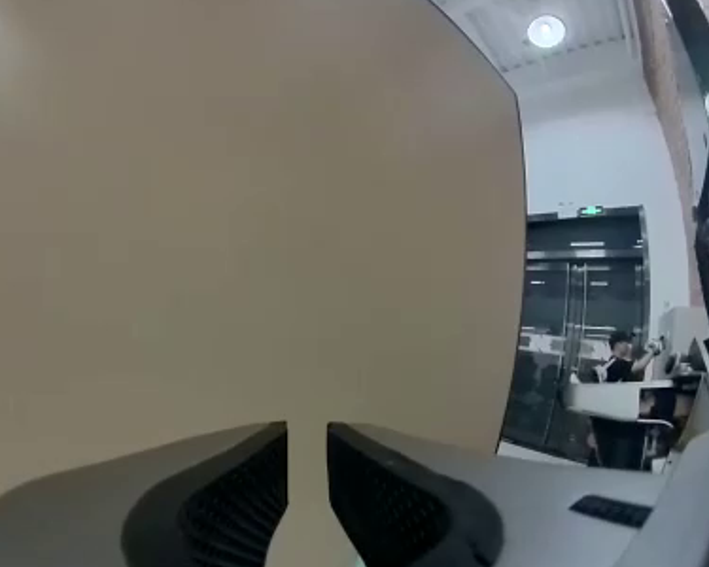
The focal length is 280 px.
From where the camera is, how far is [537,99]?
11.107 ft

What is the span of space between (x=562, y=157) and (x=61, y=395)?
4.643 meters

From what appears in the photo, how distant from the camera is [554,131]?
129.35 inches

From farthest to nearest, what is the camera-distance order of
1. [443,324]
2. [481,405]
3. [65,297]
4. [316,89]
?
[481,405], [443,324], [316,89], [65,297]

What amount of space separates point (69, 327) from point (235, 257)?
0.435 feet

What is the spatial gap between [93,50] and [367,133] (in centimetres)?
26.9

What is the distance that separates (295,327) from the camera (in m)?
0.241

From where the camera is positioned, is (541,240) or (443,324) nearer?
(443,324)

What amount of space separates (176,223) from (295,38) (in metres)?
0.228

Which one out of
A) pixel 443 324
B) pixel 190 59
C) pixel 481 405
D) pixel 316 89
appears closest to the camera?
pixel 190 59

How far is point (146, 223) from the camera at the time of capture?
0.167 metres

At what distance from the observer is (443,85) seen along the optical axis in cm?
37.8

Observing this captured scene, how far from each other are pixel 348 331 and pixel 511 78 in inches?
203.23

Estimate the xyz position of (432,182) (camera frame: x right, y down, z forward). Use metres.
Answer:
(0.100, -0.127, 0.350)

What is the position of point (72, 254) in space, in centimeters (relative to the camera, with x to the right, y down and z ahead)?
(-18.7, -2.0, 13.5)

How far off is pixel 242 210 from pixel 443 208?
0.258 meters

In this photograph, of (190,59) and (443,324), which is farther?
(443,324)

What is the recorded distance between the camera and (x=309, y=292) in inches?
9.78

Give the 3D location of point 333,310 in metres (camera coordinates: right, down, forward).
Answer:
(-0.019, 0.026, 0.265)

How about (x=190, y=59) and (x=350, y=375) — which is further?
(x=350, y=375)

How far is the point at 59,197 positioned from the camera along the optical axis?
12.7 centimetres

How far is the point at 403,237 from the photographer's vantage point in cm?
32.0

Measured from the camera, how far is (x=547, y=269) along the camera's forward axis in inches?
132.99
